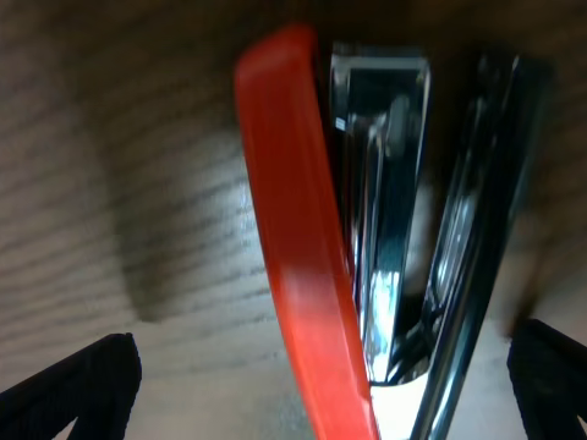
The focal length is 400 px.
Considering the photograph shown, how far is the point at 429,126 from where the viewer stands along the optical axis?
0.224 feet

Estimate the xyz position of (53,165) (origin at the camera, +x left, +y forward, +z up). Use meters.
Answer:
(0.049, 0.083, 0.011)

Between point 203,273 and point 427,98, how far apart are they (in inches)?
2.53

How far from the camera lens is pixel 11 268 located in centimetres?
10.2

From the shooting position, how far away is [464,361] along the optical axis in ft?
0.255

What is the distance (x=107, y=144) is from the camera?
3.09 inches

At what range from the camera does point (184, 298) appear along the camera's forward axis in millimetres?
101

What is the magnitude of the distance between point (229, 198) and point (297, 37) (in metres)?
0.040

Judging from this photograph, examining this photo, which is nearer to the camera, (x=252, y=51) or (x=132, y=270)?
(x=252, y=51)

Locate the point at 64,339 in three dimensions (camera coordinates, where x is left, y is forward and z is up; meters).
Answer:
(0.065, 0.116, -0.034)

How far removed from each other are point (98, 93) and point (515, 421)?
0.139 meters

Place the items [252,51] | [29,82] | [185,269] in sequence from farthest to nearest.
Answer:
[185,269]
[29,82]
[252,51]

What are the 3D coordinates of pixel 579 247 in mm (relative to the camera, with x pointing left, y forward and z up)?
(-59, 78, -6)

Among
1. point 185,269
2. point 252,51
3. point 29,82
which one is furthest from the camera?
point 185,269

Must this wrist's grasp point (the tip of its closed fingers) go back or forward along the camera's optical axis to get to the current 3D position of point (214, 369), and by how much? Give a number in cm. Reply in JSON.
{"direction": "forward", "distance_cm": 2.2}

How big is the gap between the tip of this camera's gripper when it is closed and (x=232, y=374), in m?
0.034

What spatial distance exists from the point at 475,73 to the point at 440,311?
1.72 inches

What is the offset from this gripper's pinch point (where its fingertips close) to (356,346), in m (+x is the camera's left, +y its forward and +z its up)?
(-0.007, -0.023, 0.011)

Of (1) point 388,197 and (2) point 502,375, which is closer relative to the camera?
(1) point 388,197

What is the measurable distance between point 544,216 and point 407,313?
0.120ft

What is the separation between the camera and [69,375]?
0.076m

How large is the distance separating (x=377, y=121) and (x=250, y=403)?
0.104 m

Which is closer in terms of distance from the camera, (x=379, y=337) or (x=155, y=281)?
(x=379, y=337)

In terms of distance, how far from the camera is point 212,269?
94mm

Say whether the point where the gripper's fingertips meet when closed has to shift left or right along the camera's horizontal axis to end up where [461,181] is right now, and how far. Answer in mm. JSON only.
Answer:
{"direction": "right", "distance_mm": 24}

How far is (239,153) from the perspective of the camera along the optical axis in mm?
76

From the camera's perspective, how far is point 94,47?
68 millimetres
